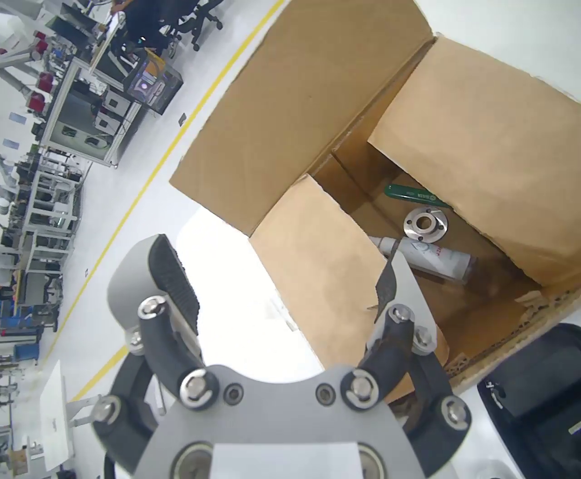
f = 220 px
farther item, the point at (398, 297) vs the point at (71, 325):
the point at (71, 325)
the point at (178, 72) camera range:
2.338 m
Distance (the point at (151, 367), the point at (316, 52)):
0.278 m
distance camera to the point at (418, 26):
0.199 m
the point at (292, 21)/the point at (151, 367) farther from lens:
the point at (292, 21)
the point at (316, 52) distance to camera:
0.207 m
